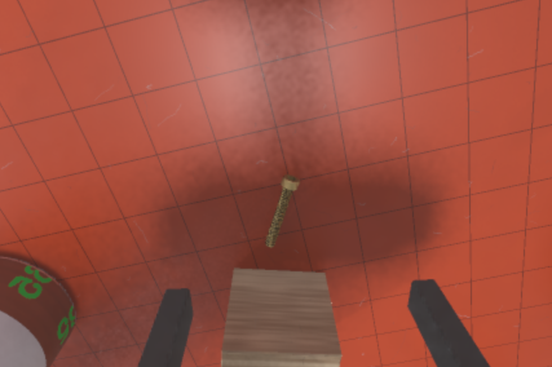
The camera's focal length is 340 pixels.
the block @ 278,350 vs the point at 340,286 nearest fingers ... the block @ 278,350
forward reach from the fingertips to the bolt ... 38 mm
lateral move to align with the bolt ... left 6 mm
